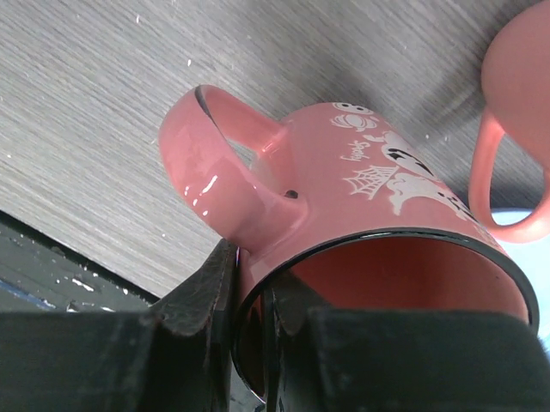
From the viewpoint of this shot, is pixel 89,289 under 42 cm away? Write 1 for yes and 0 for no. -> 1
In terms of distance to the camera, which is greater: pixel 282,317 or pixel 364,124? -> pixel 364,124
Is distance camera to pixel 88,264 smaller than 14 cm? Write 1 for yes and 0 for no. -> 0
Give me the depth of pixel 420,177. I need it in cm. Just the number. -> 11.3
Estimate depth: pixel 444,63. I need it in cm. Just the number. -> 21.0
Range to pixel 517,115? I need it in cm. Just the number. -> 16.9
